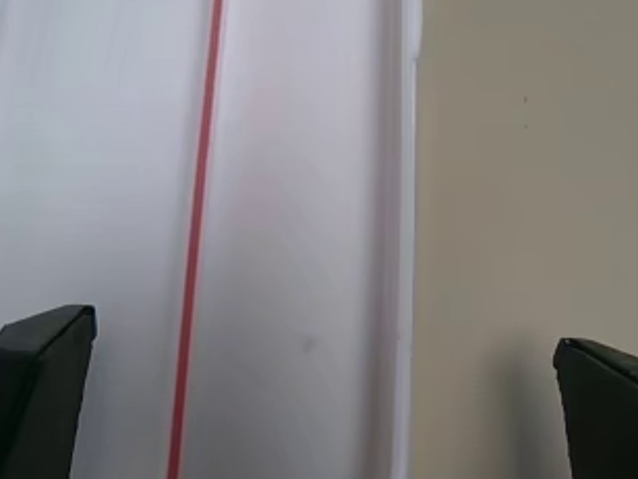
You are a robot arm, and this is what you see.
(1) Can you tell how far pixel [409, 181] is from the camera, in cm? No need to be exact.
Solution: 15 cm, roughly.
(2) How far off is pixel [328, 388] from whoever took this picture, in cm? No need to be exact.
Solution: The camera is 13 cm from pixel [328, 388].
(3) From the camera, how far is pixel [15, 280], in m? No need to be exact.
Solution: I'd say 0.14 m.
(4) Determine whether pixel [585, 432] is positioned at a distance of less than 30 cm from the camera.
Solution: yes
